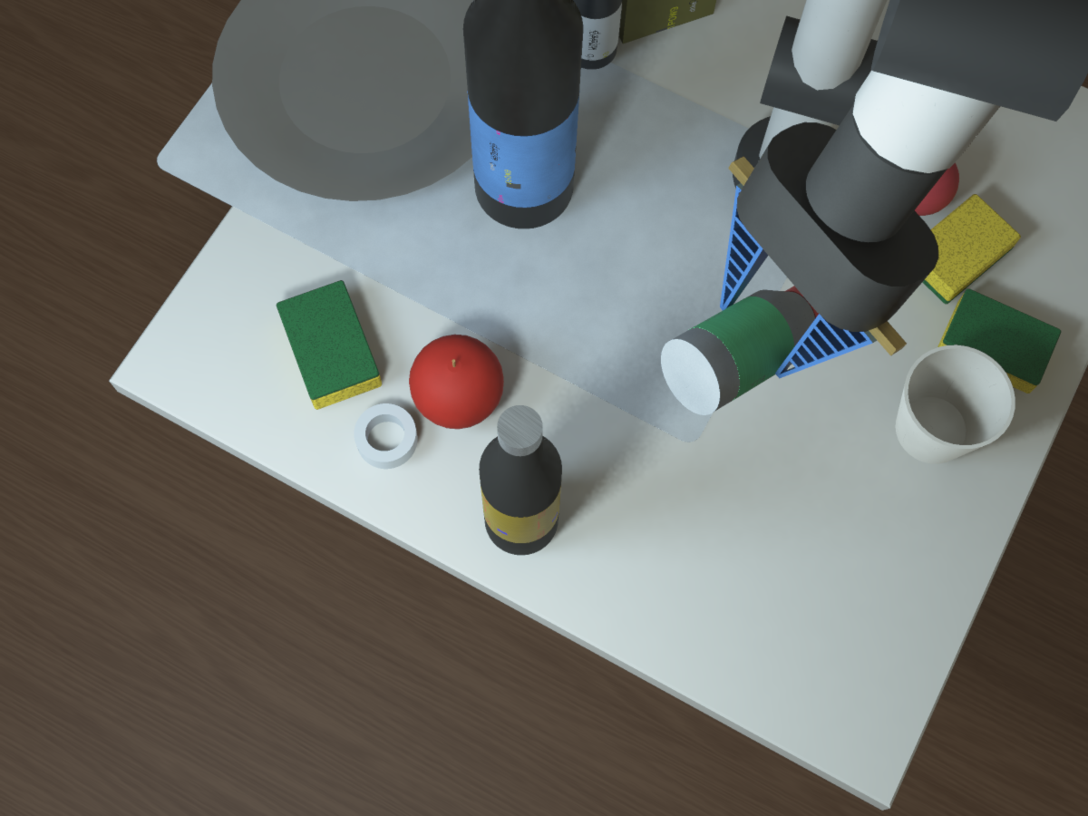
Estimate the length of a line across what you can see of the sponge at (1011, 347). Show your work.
Real size ≈ 8.6 cm
Edges: (950, 319), (1047, 363)
Size in the image = √((1047 − 950)² + (363 − 319)²) = 107 px
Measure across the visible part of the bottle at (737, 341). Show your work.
Real size ≈ 4.4 cm
Edges: (720, 312), (762, 382)
Size in the image = √((762 − 720)² + (382 − 312)²) = 82 px
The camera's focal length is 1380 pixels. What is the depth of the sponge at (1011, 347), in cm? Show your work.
Depth = focal length × real size / size in the image = 1380 × 8.6 / 107 = 110.9 cm
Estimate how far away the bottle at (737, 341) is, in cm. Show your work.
Depth = focal length × real size / size in the image = 1380 × 4.4 / 82 = 74.0 cm
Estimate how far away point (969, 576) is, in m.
1.11
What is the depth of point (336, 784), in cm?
176.3
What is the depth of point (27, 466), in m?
1.90
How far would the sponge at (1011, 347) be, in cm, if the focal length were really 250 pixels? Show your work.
Depth = focal length × real size / size in the image = 250 × 8.6 / 107 = 20.1 cm
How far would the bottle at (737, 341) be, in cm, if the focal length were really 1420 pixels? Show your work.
Depth = focal length × real size / size in the image = 1420 × 4.4 / 82 = 76.2 cm
